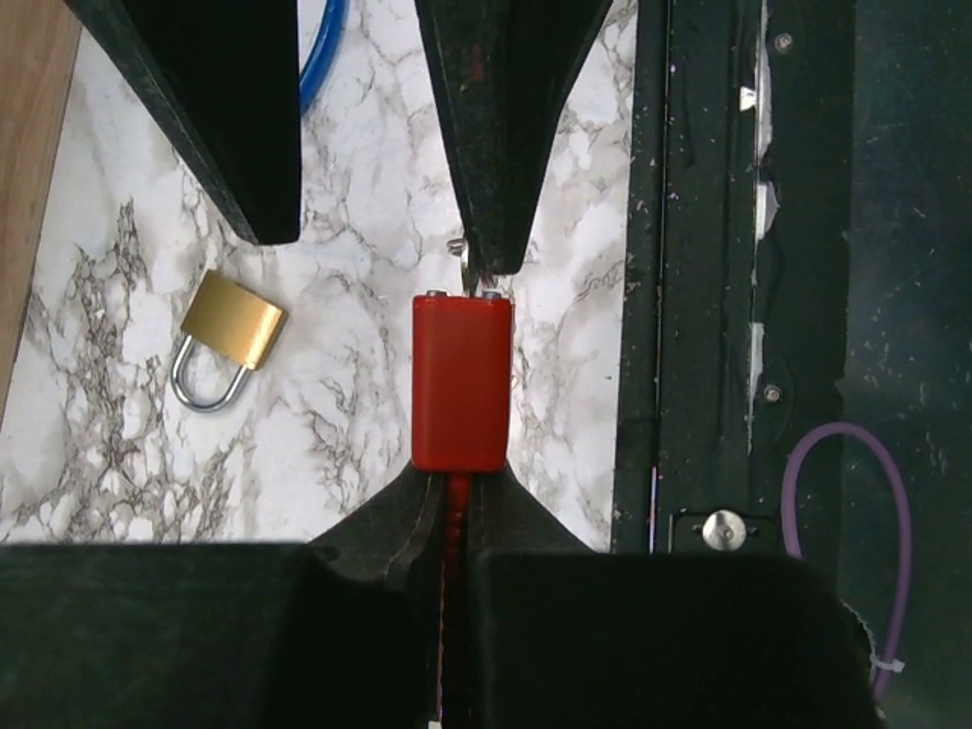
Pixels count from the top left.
Prompt: 1.4 inches of clearance, enough for the brass padlock at (228, 318)? Reply YES or NO.
Response: NO.

Prompt: What's the physical length of the brass padlock at (228, 318)?
Response: ~4 inches.

Prompt: Let me know the depth of the small red block-shaped padlock at (460, 334).
Response: ~4 inches.

Prompt: Estimate how far the small red block-shaped padlock at (460, 334) lies from the brass padlock at (228, 318) in the physical scene.
Response: ~15 inches.

